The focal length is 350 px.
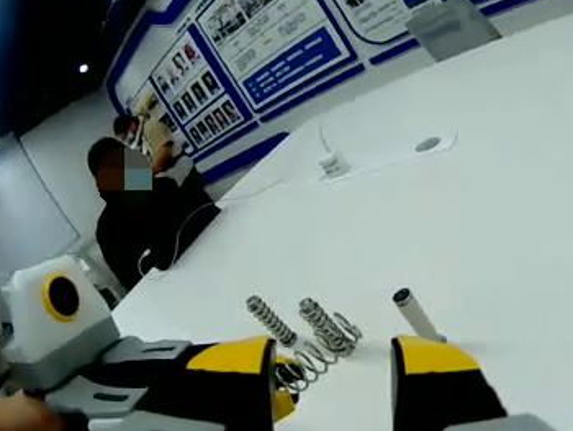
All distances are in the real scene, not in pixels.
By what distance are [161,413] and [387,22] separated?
7.670ft

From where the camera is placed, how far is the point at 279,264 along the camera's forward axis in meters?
0.451

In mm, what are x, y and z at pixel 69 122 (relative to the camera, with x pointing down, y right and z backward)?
(-1206, -3160, -4098)

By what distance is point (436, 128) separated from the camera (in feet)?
1.649

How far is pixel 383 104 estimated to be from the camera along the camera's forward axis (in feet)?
2.787

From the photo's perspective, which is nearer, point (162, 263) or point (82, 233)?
point (162, 263)

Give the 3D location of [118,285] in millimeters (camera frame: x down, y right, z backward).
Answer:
(322, -745, -1376)

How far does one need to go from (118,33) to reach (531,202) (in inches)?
175.35

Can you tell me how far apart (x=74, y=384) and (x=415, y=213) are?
342 millimetres

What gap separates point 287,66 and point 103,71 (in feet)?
10.298

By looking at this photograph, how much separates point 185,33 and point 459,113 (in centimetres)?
311.4

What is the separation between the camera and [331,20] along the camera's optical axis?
209.5cm

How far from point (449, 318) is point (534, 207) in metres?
0.125

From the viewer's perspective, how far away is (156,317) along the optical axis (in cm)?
56.0

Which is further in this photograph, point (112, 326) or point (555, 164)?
point (555, 164)

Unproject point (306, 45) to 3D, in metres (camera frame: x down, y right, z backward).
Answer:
(-1.260, 0.126, -2.335)

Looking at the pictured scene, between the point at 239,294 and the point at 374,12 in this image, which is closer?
the point at 239,294

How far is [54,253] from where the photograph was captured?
378.1 cm

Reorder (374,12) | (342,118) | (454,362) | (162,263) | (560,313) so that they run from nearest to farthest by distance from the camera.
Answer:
(454,362) < (560,313) < (162,263) < (342,118) < (374,12)

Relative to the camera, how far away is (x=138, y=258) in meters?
0.965

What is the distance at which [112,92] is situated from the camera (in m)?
4.290

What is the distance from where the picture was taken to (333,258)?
15.19 inches

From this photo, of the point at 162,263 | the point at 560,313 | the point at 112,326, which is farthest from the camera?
the point at 162,263
